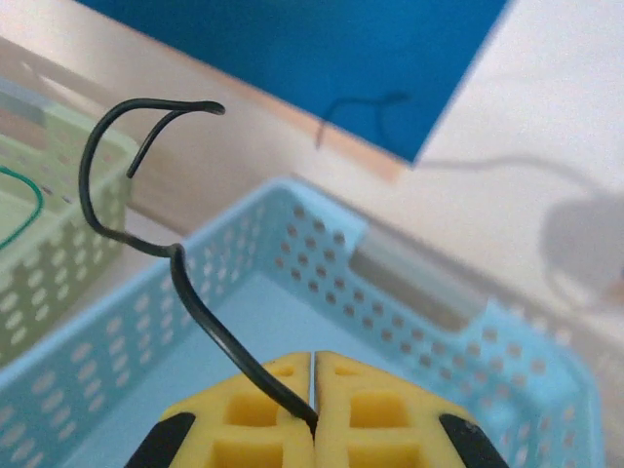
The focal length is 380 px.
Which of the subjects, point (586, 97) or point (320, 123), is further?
point (320, 123)

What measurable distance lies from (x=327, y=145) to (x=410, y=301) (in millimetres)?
116

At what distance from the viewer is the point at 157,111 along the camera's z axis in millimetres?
248

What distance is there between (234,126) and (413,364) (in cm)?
19.5

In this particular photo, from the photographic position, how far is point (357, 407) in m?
0.071

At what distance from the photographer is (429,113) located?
0.190 m

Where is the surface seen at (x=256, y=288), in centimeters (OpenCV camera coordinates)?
(-3.7, 3.7, 26.5)

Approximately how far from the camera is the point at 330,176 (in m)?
0.232

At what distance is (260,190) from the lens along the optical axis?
226 millimetres

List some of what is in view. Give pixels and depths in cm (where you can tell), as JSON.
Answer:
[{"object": "blue basket", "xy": [409, 322], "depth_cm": 25.2}, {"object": "single black cable", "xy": [170, 105]}]

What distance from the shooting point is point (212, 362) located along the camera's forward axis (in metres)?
0.223

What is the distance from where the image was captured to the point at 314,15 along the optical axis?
0.181 m

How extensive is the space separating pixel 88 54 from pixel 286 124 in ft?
0.452

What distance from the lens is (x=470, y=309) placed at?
22.5 centimetres

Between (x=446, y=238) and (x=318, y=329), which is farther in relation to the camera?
(x=318, y=329)

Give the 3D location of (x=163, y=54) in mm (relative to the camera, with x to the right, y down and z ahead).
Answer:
(-86, -105, 221)

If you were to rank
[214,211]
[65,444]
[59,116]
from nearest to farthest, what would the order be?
[65,444], [59,116], [214,211]

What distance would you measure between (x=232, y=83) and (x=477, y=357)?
215 mm
